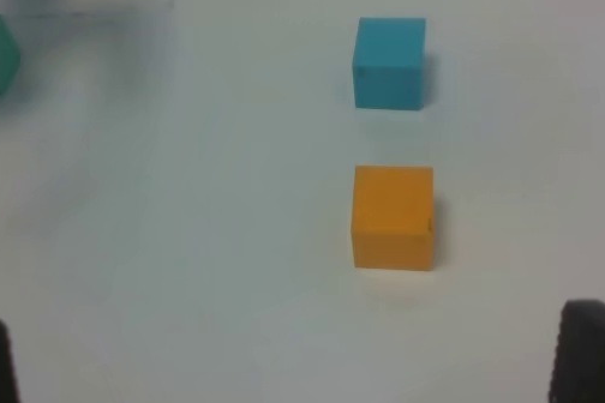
Prompt: teleop here, will the orange block at (x=393, y=205) fit between the pads at 7.7 centimetres open?
[A] Yes
[B] No
Response: [A]

Prompt: teleop here, will the sky-blue block at (x=388, y=61) fit between the pads at 8 centimetres open?
[A] Yes
[B] No
Response: [A]

Prompt: If I'm looking through this camera, how far away is the sky-blue block at (x=388, y=61)?
[A] 40.8 centimetres
[B] 59.6 centimetres
Response: [A]

